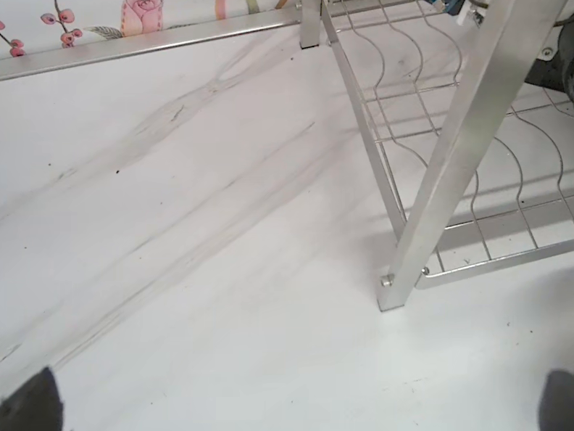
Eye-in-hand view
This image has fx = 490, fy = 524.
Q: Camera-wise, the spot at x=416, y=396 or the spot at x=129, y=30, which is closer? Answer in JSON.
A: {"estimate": "spot at x=416, y=396"}
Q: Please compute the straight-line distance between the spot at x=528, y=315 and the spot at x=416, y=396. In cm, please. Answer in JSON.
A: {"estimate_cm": 10.9}
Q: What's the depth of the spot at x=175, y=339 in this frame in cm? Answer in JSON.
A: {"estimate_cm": 40.2}
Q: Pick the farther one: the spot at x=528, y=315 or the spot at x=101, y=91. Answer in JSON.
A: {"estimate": "spot at x=101, y=91"}
